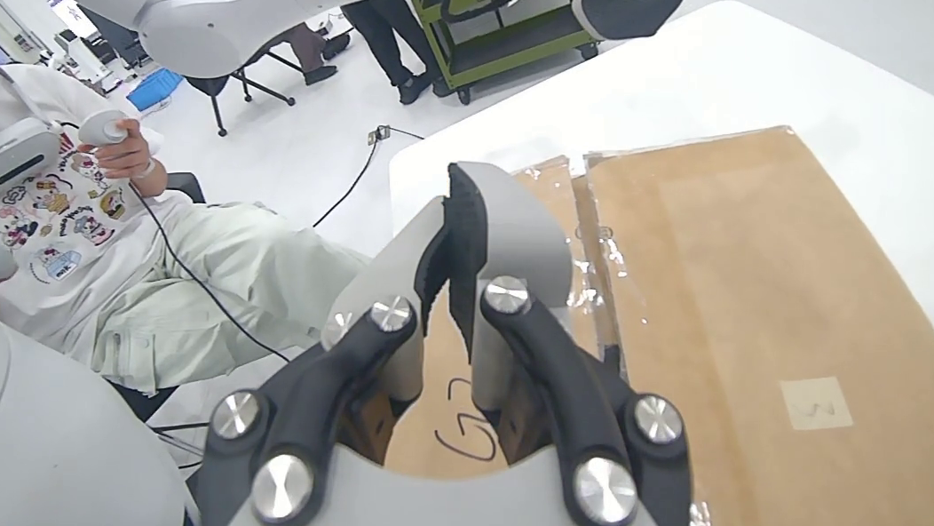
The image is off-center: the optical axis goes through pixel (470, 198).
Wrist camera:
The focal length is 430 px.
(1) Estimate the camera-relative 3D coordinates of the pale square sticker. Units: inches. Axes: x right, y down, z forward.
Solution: (5.2, 2.9, 5.7)
